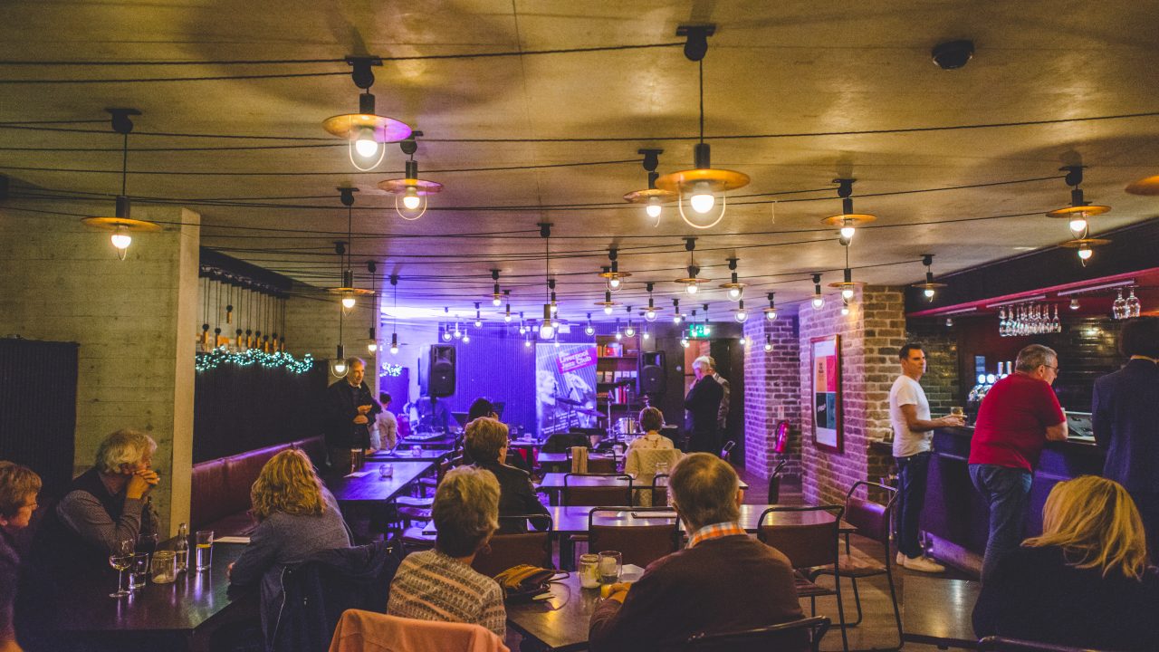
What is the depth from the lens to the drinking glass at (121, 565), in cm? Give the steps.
Edges: (123, 540), (118, 598)
True span across the line of sight: about 22.5 cm
Span in the image = sqrt((123 - 118)^2 + (598 - 540)^2) = 58 px
Focal length: about 730 px
Distance from the camera = focal length * true span / span in the image = 730 * 22.5 / 58 = 283.2 cm
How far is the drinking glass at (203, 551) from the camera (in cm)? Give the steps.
Edges: (204, 530), (204, 570)
True span across the line of sight: about 17.3 cm
Span in the image = 570 - 530 = 40 px
Distance from the camera = focal length * true span / span in the image = 730 * 17.3 / 40 = 315.7 cm
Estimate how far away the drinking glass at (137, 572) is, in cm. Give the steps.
Edges: (136, 552), (133, 593)
True span across the line of sight: about 16.1 cm
Span in the image = sqrt((136 - 133)^2 + (593 - 552)^2) = 41 px
Distance from the camera = focal length * true span / span in the image = 730 * 16.1 / 41 = 286.7 cm
